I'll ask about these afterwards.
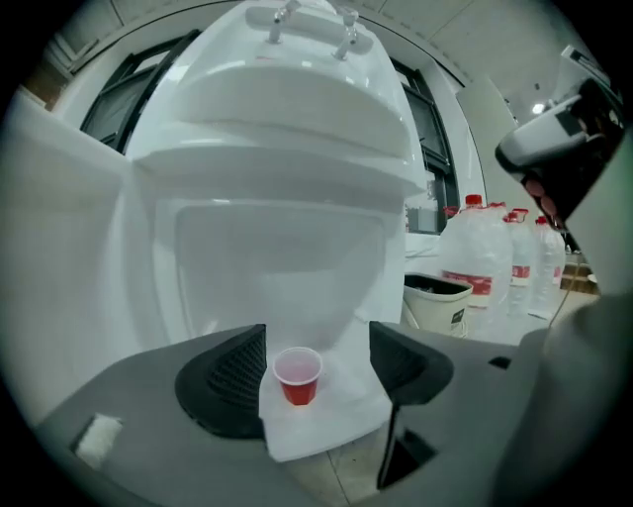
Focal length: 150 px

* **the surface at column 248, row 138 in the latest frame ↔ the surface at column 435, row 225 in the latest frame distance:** 156.1 centimeters
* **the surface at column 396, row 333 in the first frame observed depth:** 6.6 centimeters
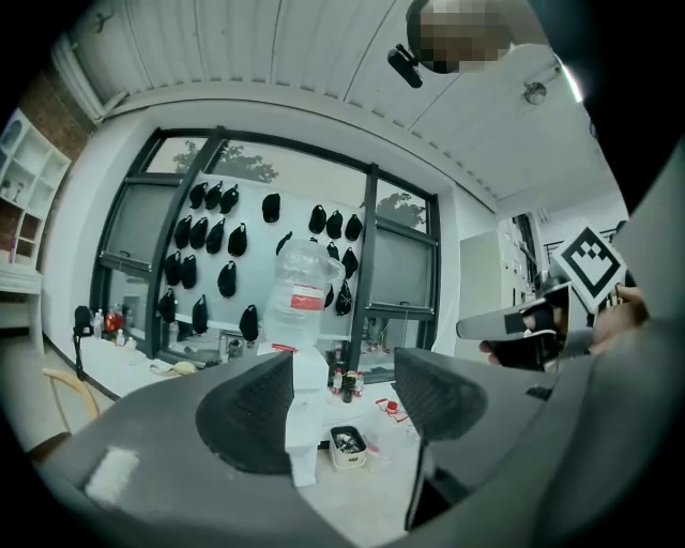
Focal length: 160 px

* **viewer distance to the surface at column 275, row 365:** 7.3 centimeters
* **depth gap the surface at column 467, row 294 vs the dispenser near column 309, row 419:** 72.9 centimeters
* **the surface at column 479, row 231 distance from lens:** 169.4 centimeters
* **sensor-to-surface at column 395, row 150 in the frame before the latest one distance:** 12.0 centimeters
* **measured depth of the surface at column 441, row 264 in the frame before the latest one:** 46.5 centimeters
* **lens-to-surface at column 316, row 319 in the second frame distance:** 71.2 centimeters
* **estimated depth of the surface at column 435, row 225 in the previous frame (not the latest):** 115.6 centimeters
